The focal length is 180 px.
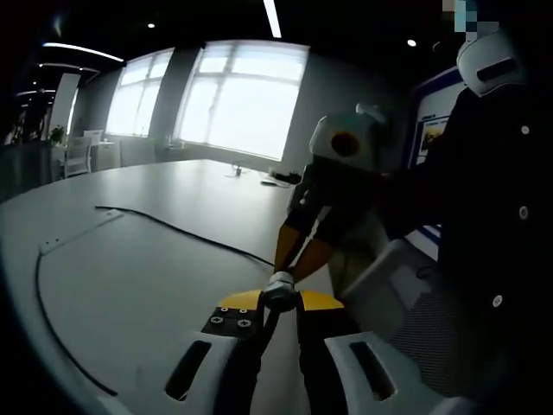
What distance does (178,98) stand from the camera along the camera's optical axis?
222.0 cm

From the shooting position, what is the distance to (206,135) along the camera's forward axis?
2381 millimetres

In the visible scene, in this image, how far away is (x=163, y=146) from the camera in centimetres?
205.9

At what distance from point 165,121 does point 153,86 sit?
971 mm

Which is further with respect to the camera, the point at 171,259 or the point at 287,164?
the point at 287,164

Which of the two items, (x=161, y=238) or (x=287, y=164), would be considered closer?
(x=161, y=238)

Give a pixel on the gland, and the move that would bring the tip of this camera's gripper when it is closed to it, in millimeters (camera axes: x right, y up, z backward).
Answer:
(280, 289), offset (-3, 8, 8)

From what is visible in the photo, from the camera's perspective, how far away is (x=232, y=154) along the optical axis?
236.8cm

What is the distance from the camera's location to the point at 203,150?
2.415 meters

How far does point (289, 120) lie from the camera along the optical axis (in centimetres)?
216.8

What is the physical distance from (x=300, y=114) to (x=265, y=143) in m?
0.588

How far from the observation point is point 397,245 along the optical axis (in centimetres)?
27.1

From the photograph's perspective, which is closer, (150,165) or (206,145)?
(150,165)

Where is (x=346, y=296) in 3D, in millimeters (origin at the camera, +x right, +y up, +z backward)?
(128, -169, -306)

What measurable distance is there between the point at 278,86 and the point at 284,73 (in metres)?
0.239

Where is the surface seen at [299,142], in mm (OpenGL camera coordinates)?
(252, 839, -2195)

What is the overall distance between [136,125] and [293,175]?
3280 mm

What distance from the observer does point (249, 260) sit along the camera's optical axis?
15.26 inches
